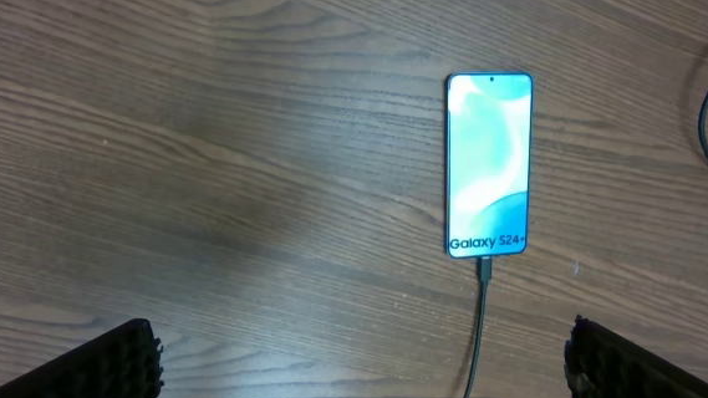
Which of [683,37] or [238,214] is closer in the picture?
[238,214]

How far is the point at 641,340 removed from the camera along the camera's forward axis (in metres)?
0.41

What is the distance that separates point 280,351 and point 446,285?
0.520 feet

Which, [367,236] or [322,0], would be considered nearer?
[322,0]

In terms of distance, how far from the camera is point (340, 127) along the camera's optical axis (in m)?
0.33

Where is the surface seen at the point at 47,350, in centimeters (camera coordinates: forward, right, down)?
(32.1, -24.7, 12.2)

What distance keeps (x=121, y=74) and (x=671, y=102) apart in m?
0.47

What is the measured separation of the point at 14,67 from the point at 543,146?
42.1 cm

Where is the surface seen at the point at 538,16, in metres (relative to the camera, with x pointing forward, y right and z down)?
(0.341, 0.156, -0.154)

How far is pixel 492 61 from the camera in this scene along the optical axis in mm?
341

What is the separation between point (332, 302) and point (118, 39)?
265 millimetres

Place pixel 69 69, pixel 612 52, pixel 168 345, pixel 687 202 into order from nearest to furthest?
pixel 69 69, pixel 168 345, pixel 612 52, pixel 687 202

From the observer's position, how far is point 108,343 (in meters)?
0.08

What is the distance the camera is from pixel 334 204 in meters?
0.34

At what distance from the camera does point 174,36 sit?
0.980 ft

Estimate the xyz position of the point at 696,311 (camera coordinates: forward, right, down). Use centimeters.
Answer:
(41.9, 35.7, 11.8)

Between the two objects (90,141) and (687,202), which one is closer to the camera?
(90,141)

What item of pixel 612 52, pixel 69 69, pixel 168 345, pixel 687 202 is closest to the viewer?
pixel 69 69

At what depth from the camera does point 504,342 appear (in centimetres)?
38.7

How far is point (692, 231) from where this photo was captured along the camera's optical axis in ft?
1.32

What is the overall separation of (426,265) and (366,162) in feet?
0.35

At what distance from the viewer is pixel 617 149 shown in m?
0.37

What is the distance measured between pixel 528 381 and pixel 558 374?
0.107 ft
